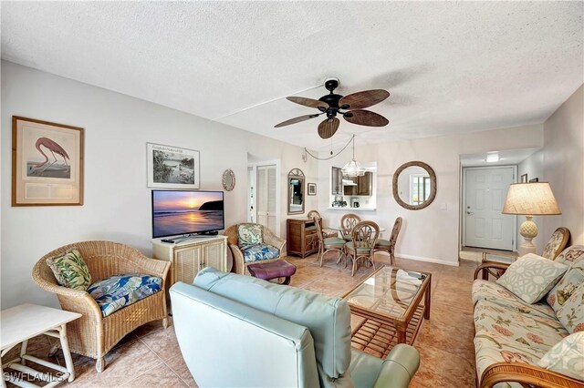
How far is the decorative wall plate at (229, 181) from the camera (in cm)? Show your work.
Endpoints: (228, 168), (228, 191)
Real size ≈ 38.7 cm
Size in pixels = 191 - 168 = 23 px
Focal length ≈ 240 px
Distance = focal length * real size / size in pixels = 240 * 38.7 / 23 = 403.8 cm
